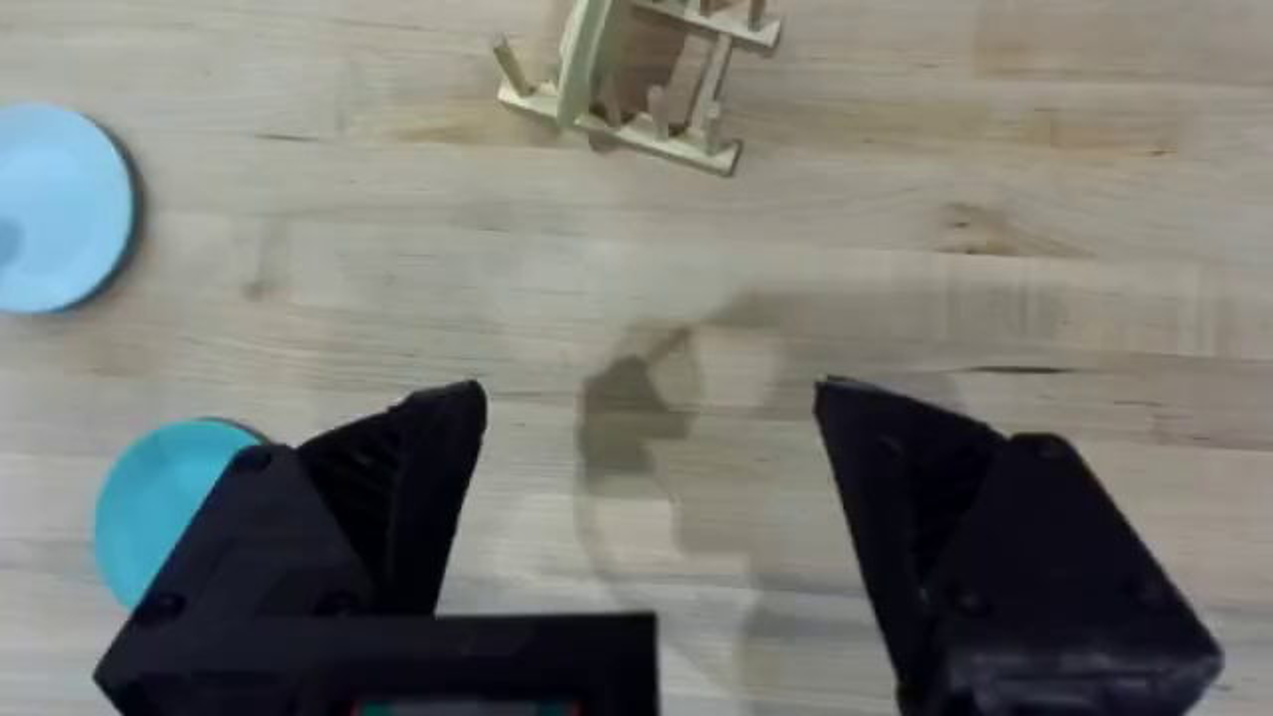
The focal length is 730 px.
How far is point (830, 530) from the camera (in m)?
0.374
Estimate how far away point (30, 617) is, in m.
0.401
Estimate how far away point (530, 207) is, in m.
0.387
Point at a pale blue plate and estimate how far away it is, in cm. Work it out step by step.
Location: (64, 170)
Edge pixels: (66, 110), (66, 307)
Apparent size = 307 − 110 = 197 px
Actual size ≈ 11.0 cm
Distance from the camera = focal length × actual size ÷ apparent size = 730 × 11.0 ÷ 197 = 40.8 cm
